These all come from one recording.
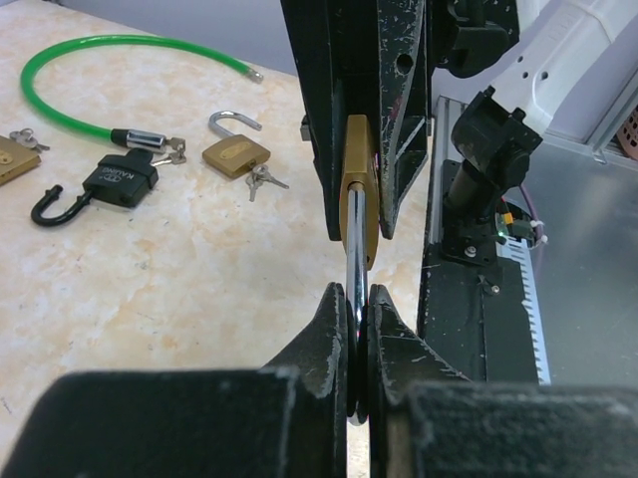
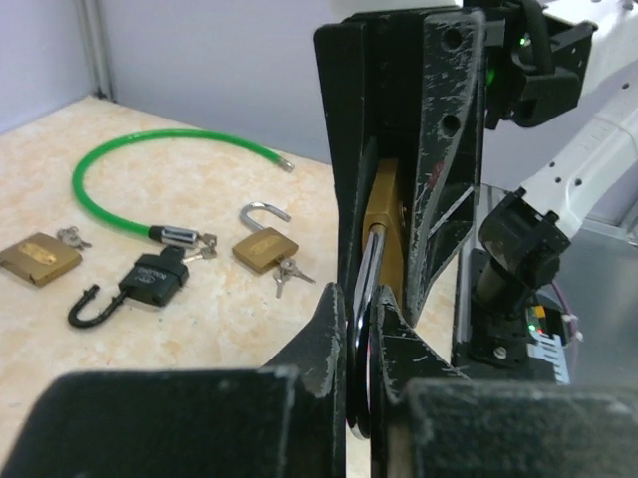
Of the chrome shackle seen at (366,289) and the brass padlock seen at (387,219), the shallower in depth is the chrome shackle.
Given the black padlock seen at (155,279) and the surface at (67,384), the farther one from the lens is the black padlock seen at (155,279).
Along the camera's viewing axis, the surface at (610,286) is 0.593 metres out.
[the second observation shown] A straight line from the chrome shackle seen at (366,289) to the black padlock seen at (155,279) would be 0.383 metres long.
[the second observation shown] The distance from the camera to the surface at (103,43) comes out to 0.830 metres.
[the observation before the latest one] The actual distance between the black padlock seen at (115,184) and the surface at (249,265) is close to 0.156 metres.
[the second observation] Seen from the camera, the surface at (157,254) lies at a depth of 0.533 metres.
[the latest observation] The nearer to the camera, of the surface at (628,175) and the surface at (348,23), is the surface at (348,23).
